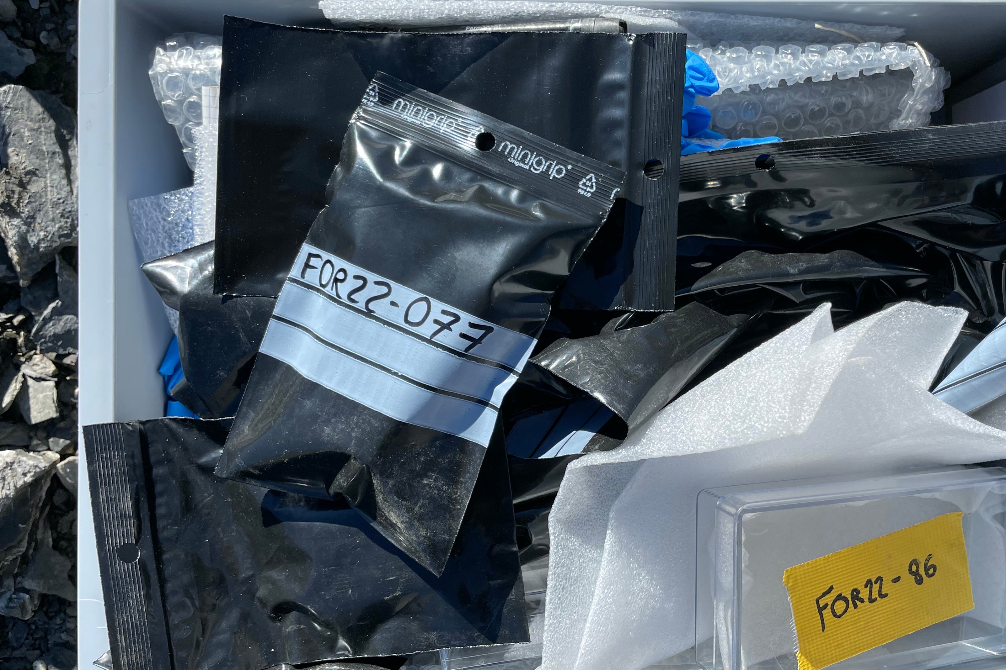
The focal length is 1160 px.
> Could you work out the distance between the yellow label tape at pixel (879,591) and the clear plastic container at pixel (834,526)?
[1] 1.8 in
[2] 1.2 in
[2]
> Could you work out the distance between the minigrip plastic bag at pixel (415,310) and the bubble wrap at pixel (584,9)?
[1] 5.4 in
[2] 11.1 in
[1]
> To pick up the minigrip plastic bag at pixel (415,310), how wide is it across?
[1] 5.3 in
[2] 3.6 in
[2]
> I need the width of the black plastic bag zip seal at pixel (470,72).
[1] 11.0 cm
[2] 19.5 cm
[1]
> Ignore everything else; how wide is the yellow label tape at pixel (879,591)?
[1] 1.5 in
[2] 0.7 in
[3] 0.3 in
[1]
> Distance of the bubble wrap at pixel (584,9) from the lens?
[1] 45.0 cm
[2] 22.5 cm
[1]
